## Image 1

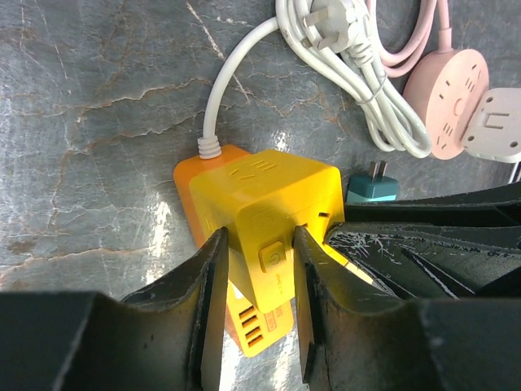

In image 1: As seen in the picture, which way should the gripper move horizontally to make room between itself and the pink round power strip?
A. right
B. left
B
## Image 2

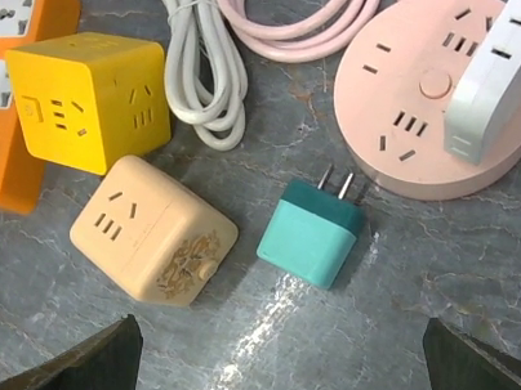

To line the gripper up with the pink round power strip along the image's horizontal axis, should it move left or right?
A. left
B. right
B
